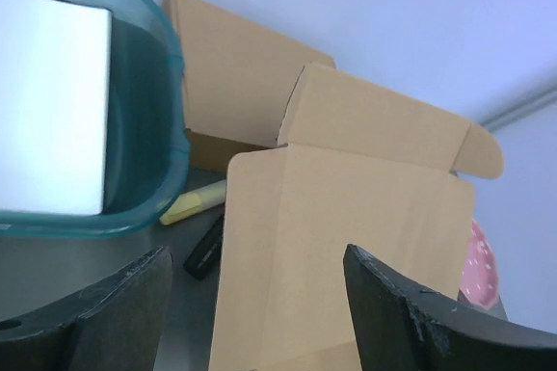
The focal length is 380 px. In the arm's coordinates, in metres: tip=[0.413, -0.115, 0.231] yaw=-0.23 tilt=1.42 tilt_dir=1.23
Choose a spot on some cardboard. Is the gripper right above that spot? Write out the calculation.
Cardboard: at (243, 68)
Where the gripper would land: (127, 324)
Offset right in the picture: about 0.077 m
Offset up in the picture: about 0.292 m
Picture right, in the arm's axes = (cos(yaw), sin(yaw)) = (cos(-0.23), sin(-0.23)) = (0.974, -0.228)
Picture up, in the arm's axes = (-sin(yaw), cos(yaw)) = (0.228, 0.974)
Move = offset right * picture right + offset up * picture up = 0.077 * (0.974, -0.228) + 0.292 * (0.228, 0.974) = (0.142, 0.267) m
Goal = tip + move = (0.413, -0.115) + (0.142, 0.267) = (0.555, 0.152) m
Distance to move = sqrt(0.142^2 + 0.267^2) = 0.302 m
Lined up (within 0.02 m)? 0.302 >= 0.02, so no
